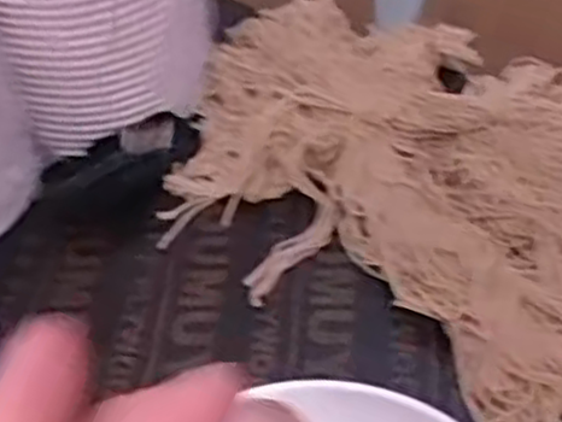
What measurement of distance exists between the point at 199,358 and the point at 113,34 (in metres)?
0.238

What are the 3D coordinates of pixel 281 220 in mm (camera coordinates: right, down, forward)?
(1, 6, 609)

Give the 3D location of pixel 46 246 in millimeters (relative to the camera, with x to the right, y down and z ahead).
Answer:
(-158, 25, 613)

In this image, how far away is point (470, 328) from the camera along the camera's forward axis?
0.497 meters

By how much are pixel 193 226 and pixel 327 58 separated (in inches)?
5.93

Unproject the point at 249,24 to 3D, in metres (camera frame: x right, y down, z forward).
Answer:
(-0.025, -0.148, 0.711)

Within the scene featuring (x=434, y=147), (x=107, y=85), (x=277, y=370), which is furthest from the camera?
(x=107, y=85)

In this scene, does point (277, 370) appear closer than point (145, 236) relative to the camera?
Yes

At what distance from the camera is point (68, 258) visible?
0.602 metres

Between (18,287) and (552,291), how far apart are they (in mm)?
336

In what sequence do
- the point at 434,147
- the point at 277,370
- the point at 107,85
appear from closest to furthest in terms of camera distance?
the point at 277,370, the point at 434,147, the point at 107,85

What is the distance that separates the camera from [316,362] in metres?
0.514

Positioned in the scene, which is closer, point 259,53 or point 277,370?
point 277,370

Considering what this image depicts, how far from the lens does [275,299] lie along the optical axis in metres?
0.549

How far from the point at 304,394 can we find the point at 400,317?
0.205 metres

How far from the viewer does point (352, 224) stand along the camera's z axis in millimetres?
575

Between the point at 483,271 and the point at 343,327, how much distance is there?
9.0cm

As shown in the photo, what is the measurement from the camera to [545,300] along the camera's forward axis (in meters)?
0.507

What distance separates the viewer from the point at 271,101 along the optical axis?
625 millimetres

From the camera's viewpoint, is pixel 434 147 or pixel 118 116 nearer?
pixel 434 147

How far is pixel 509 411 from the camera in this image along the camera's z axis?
466 mm

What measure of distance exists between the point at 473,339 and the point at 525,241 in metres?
0.082

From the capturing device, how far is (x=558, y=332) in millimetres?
496
